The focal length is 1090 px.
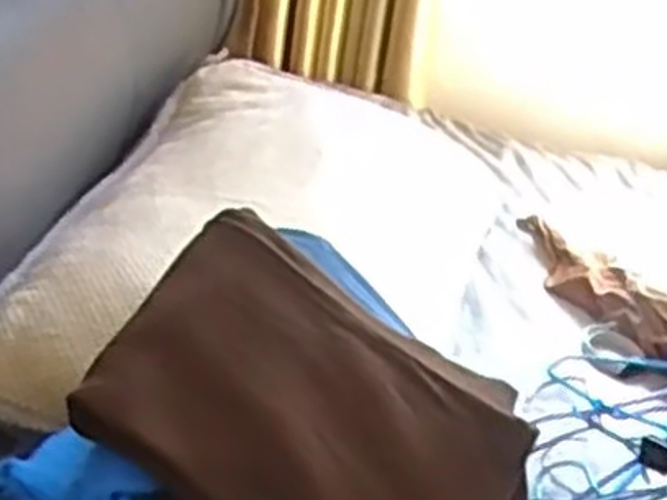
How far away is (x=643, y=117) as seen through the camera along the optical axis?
2.263 m

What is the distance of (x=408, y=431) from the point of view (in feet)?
2.256

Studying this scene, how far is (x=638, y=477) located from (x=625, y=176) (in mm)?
727

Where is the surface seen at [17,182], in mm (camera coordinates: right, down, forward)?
(-312, -66, 1061)

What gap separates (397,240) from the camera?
1.214m

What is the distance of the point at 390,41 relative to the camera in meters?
1.776

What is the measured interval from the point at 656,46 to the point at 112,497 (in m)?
1.778

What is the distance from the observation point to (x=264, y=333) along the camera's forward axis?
681 millimetres

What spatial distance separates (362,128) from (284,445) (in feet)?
2.417

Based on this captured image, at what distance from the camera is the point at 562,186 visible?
62.98 inches

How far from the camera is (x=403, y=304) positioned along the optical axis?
1154 mm

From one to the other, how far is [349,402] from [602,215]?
959 millimetres

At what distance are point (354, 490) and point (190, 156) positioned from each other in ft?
1.879

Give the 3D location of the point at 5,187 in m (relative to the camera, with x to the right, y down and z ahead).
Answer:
(-0.321, -0.061, 1.054)

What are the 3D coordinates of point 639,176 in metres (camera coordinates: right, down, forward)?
(0.430, -0.103, 1.584)

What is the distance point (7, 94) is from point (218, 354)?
45.8 centimetres

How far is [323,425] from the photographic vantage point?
2.227 feet

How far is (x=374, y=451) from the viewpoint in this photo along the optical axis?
26.82 inches
